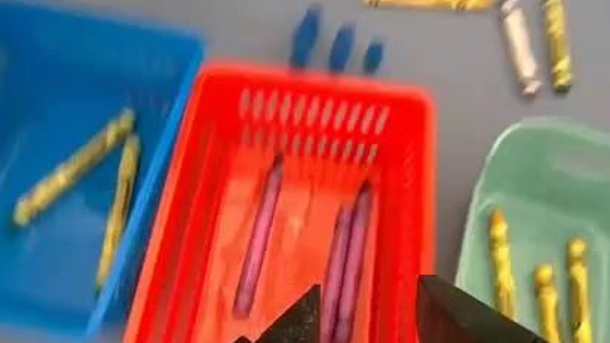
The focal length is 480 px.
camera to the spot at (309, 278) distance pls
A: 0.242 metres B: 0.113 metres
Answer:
A
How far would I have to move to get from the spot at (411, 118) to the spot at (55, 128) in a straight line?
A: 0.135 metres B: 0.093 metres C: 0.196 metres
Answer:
C
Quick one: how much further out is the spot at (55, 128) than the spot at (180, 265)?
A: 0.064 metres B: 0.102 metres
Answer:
A
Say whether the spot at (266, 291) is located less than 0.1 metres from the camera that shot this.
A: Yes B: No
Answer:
B
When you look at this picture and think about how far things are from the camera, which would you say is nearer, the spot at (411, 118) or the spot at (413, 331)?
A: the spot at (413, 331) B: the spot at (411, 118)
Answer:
A
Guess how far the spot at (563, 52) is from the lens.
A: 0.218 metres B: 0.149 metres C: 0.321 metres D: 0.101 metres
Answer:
C
